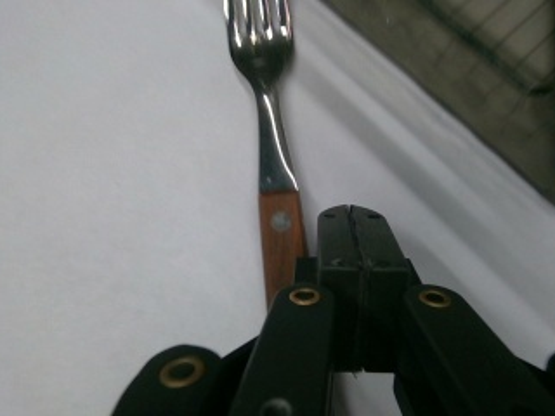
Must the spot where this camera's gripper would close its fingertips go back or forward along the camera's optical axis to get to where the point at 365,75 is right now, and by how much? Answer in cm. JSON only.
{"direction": "forward", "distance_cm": 2.2}

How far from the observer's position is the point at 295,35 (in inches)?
5.53

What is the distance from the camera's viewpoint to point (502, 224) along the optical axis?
0.373 feet

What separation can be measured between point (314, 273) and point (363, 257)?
0.013 m

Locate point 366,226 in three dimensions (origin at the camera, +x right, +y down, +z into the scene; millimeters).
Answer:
(21, 4, 87)

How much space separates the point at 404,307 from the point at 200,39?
0.124 meters

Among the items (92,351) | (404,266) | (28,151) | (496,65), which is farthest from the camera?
(28,151)

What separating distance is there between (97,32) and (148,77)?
0.030 meters

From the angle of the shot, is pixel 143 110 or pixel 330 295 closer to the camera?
pixel 330 295

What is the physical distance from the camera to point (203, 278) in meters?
0.119

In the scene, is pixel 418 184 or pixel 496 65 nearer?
pixel 496 65

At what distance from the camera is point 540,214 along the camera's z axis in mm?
113

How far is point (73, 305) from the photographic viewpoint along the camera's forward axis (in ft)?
0.394

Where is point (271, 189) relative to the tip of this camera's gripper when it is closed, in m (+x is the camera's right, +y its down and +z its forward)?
(-0.020, -0.012, 0.008)

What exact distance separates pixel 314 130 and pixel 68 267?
9.0cm

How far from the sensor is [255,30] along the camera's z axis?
142mm

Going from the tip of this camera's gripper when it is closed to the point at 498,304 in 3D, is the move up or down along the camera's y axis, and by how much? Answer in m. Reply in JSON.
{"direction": "down", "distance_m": 0.022}

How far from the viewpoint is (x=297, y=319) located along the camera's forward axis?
6.3 centimetres

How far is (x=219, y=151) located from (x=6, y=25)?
10.1 centimetres

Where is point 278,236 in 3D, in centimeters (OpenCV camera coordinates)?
(0.0, 0.8, 10.1)

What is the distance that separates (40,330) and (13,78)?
92 mm

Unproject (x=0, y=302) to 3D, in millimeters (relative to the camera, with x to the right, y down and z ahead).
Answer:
(-84, 29, 123)

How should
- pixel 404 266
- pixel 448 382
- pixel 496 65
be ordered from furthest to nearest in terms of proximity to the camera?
1. pixel 496 65
2. pixel 404 266
3. pixel 448 382

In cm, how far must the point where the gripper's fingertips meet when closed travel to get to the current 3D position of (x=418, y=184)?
3.2

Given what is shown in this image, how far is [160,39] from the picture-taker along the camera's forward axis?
0.145 meters

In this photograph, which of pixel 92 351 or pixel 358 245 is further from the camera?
pixel 92 351

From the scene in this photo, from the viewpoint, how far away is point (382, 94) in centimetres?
13.0
